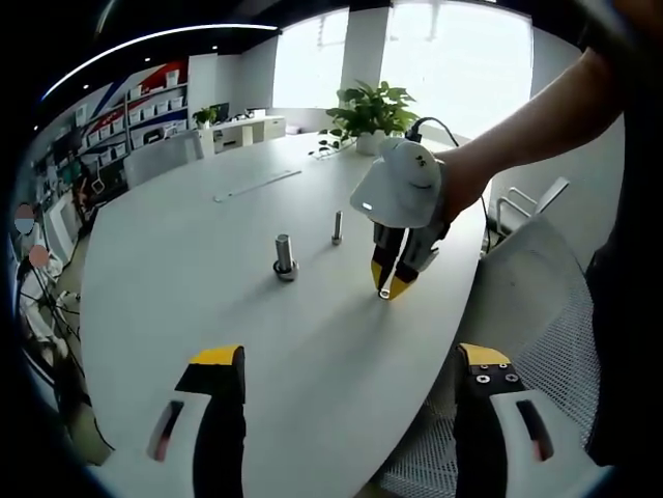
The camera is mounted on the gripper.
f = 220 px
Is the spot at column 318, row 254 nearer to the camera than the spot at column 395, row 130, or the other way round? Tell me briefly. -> I'd say the spot at column 318, row 254.
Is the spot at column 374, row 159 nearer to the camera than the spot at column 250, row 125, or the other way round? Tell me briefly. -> I'd say the spot at column 374, row 159.
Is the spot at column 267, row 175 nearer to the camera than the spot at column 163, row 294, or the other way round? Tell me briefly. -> I'd say the spot at column 163, row 294.
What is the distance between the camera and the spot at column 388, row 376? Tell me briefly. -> Looks like 20.4 cm.
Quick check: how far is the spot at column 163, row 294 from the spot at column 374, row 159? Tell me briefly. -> Just about 87.5 cm.
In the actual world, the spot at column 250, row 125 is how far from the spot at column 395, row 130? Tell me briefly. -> Somewhere around 274.1 cm.
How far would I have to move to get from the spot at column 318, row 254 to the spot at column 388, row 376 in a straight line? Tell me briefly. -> roughly 21.3 cm
